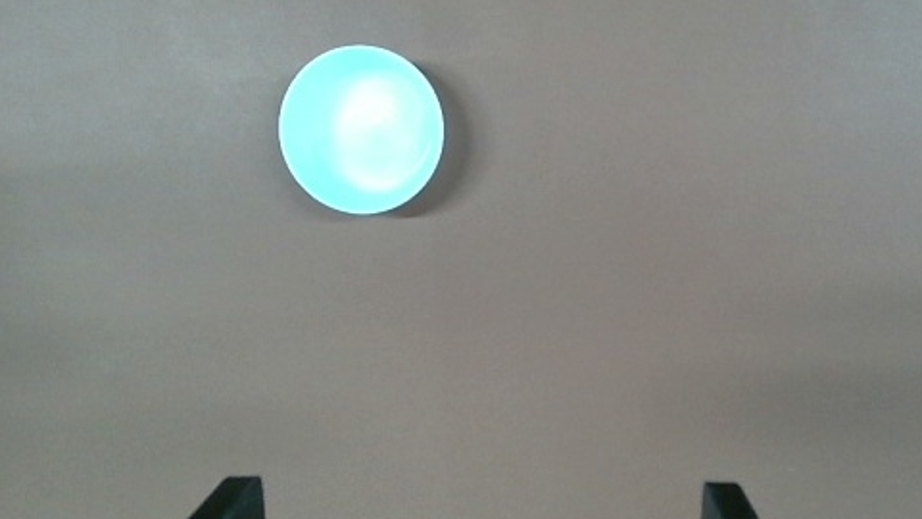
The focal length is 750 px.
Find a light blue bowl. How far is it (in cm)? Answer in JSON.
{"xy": [362, 120], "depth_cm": 56.2}
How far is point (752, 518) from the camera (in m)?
0.128
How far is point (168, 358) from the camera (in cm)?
60.2
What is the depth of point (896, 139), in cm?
55.6
